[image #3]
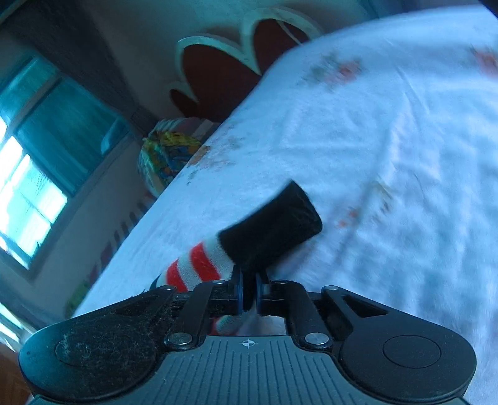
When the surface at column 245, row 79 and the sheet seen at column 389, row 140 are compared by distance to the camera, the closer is the sheet seen at column 389, row 140.
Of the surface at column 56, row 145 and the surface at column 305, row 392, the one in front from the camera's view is the surface at column 305, row 392.
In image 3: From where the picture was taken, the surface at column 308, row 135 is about 23 centimeters away.
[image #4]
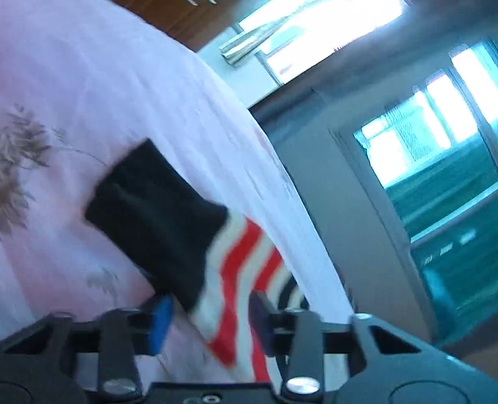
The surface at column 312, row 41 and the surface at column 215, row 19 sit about 101 centimeters from each other.
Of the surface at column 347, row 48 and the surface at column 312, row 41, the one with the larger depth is the surface at column 312, row 41.
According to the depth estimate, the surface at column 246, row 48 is 290 centimeters from the camera.
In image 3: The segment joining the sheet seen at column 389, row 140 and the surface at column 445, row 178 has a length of 6 centimeters.
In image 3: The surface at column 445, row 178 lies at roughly 11 centimeters from the camera.
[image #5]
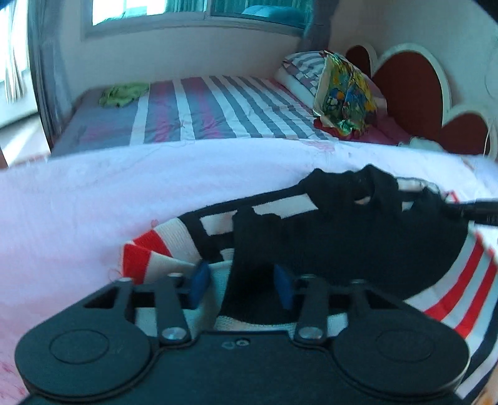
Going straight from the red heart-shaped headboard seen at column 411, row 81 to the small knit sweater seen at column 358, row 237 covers 153 centimeters.
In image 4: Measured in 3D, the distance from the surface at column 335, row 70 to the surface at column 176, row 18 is 108 centimeters.
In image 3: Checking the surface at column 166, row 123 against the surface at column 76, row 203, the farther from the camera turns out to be the surface at column 76, row 203.
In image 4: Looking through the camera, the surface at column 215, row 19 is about 195 centimeters away.
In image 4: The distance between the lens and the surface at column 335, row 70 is 154 centimeters.
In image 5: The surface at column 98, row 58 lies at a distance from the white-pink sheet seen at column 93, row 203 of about 150 centimeters.
